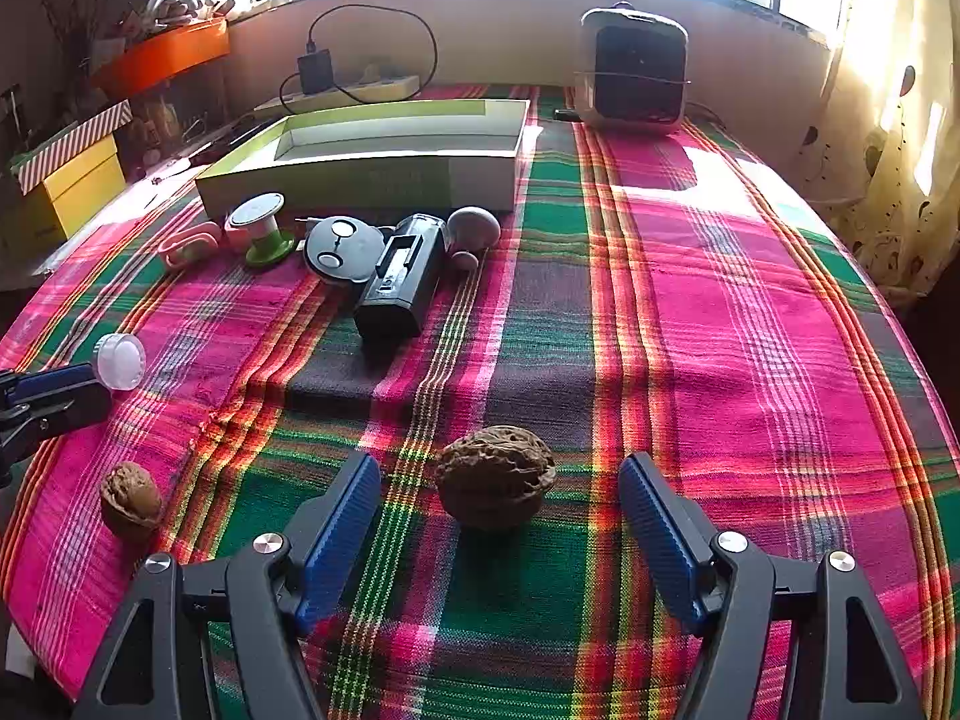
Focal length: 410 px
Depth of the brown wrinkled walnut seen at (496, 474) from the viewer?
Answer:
9.8 cm
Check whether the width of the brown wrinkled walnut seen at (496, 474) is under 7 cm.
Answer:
Yes
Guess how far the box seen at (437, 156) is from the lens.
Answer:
21.5 cm
